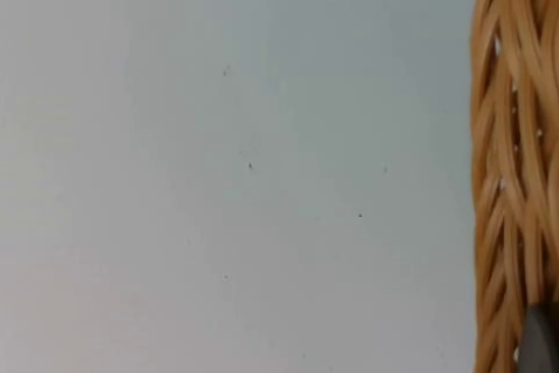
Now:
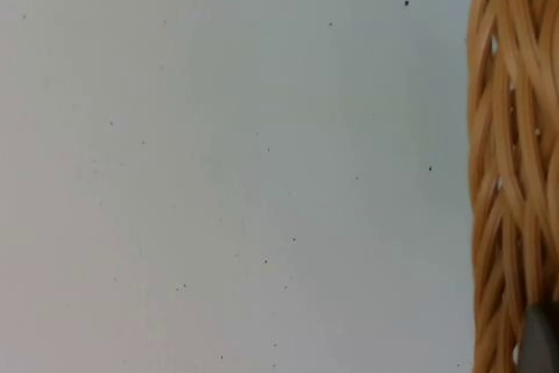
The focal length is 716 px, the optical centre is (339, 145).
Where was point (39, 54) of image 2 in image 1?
[238, 300]
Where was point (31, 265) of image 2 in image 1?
out of view
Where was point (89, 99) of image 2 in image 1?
[282, 331]
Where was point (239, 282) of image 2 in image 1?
out of view
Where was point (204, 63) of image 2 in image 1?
[372, 282]
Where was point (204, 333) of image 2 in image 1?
out of view
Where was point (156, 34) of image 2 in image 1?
[329, 264]
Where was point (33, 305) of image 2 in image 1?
out of view
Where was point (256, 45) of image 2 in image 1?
[414, 256]
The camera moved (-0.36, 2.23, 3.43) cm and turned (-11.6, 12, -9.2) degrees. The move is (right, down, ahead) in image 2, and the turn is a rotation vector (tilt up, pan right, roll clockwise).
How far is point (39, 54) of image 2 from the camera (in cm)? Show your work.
Same point in image 1: (238, 300)
Lens distortion: small
Corrected for the turn = (238, 300) rotated by (11.6, -12, 9.2) degrees = (69, 126)
Parallax in y = 126 - 54 = 72 px
Pixels from centre = 126 - 145 = -19 px
Depth = (focal length * move down - pixels from centre * move ahead) / parallax = (716 * 2.23 - (-19) * 3.43) / 72 = (1596.68 - (-65.17)) / 72 = 1661.85 / 72 = 23.1 cm
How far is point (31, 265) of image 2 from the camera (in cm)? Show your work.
Same point in image 1: out of view, so can't triangulate
Depth by eye ~ 23.9 cm
